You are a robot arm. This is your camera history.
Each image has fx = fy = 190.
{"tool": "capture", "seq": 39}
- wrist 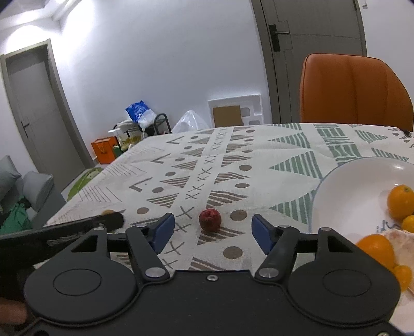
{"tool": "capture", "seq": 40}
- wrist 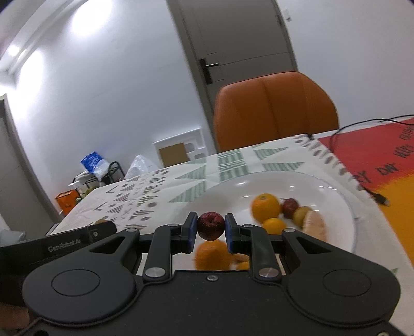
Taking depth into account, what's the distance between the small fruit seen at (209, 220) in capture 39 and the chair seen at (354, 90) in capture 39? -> 673 mm
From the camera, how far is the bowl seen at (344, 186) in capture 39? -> 172 mm
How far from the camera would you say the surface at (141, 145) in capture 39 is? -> 477 mm
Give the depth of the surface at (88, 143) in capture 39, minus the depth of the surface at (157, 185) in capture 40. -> 1941 mm
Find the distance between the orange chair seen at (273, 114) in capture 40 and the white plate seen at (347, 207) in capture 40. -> 603 mm
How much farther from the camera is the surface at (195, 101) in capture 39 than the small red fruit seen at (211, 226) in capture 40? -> 1572 mm
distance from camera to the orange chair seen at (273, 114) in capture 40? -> 700 mm
